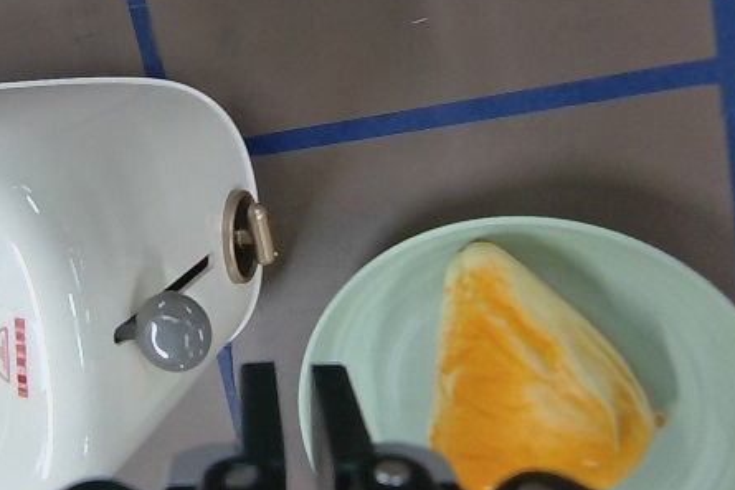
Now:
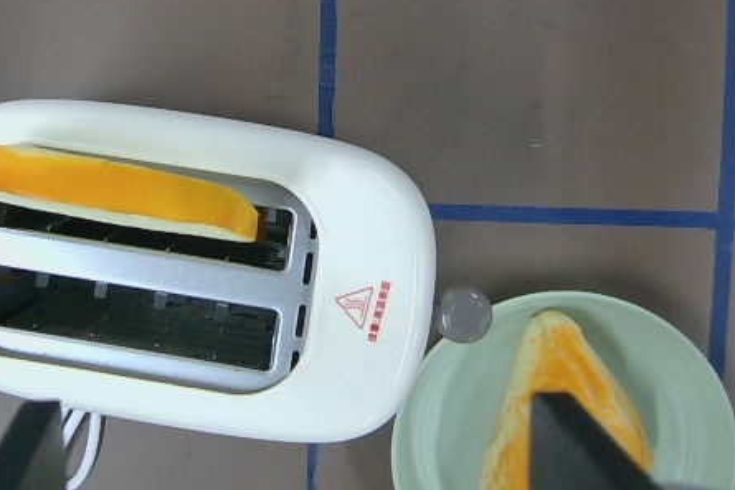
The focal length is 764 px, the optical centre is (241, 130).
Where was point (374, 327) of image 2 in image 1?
[21, 379]
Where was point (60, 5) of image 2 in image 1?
out of view
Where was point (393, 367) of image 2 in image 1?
[60, 427]
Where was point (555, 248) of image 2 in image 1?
[478, 154]
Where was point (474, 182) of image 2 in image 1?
[348, 88]
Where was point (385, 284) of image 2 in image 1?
[19, 322]
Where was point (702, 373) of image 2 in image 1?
[715, 302]
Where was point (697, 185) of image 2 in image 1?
[676, 24]
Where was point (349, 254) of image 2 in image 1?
out of view
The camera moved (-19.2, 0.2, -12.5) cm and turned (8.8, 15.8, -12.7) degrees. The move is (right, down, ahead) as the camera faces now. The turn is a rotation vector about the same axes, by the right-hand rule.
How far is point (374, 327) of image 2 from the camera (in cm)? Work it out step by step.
Same point in image 1: (21, 379)
Lens distortion: small
Without the rotation = (21, 379) rotated by (-8.8, -15.8, 12.7) degrees = (-337, 471)
Disparity in x = -337 - 374 = -711 px
Pixels from centre = -337 - 241 = -578 px
Depth = (focal length · move right - pixels from centre · move ahead) / disparity = (764 · (-19.2) - (-578) · (-12.5)) / (-711) = (-14668.8 - 7225) / (-711) = -21893.8 / (-711) = 30.8 cm
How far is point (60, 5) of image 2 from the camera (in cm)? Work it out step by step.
Same point in image 1: out of view, so can't triangulate
Estimated depth ≈ 48.0 cm
